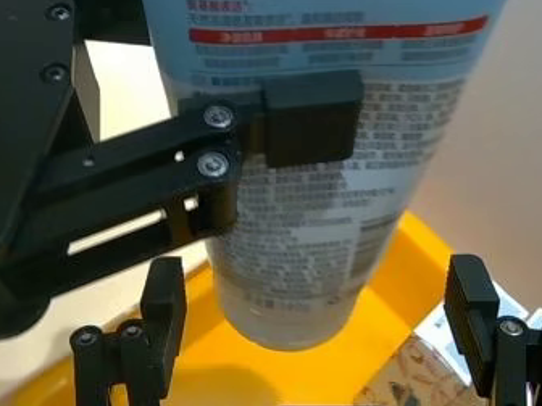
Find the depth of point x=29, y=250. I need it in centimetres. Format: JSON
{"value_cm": 11}
